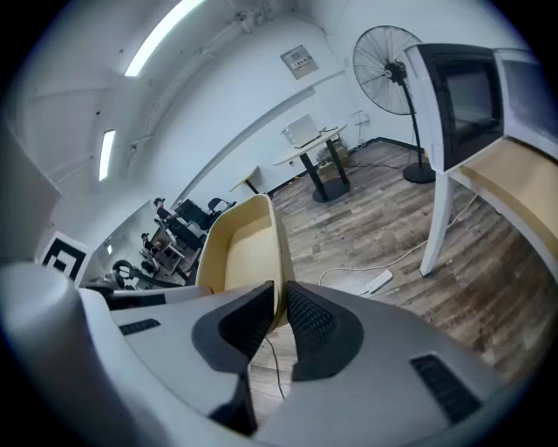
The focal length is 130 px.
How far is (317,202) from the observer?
1.882 metres

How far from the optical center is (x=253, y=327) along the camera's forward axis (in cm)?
7.3

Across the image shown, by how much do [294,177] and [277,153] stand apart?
66.6cm

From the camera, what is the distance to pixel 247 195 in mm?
3173

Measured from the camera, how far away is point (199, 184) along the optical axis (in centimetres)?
304.8

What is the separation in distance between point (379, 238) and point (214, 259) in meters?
1.229

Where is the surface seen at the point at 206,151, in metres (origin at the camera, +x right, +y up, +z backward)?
(-1.689, 1.563, -2.556)

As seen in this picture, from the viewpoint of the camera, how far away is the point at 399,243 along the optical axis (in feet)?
2.703

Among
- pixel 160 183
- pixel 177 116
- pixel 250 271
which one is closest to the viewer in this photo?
pixel 250 271

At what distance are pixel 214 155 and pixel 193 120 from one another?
0.924 meters

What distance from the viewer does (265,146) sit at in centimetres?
253.1

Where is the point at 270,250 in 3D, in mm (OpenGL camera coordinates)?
(-13, -37, -163)

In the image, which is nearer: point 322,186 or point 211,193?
point 322,186

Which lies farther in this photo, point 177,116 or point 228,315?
point 177,116

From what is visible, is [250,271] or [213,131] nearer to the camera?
[250,271]

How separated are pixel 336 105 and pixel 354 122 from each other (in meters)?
0.482

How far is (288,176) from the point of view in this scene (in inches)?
116.21

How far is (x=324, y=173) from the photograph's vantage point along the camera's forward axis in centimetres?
240.4

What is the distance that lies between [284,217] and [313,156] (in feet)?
4.902

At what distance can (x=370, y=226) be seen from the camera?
1103mm

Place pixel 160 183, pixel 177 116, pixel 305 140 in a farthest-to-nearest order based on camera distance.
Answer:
pixel 160 183
pixel 177 116
pixel 305 140

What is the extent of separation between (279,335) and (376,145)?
10.689ft

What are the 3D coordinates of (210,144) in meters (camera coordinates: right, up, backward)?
(-1.544, 1.671, -2.466)
